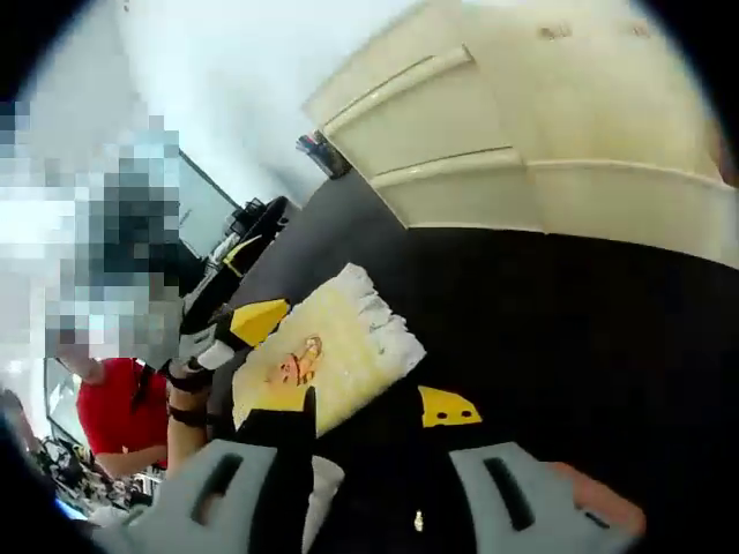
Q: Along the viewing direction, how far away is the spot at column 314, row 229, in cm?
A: I'd say 41.4 centimetres.
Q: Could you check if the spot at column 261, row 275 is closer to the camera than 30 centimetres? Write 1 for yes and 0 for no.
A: 0
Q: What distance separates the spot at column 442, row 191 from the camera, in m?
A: Looks like 0.157 metres.
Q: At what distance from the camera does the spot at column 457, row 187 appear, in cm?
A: The spot at column 457, row 187 sits about 14.5 centimetres away.
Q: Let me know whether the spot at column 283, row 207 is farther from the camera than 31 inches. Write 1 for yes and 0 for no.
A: 1
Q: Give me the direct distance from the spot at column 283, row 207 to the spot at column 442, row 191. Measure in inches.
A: Estimated: 48.0 inches.
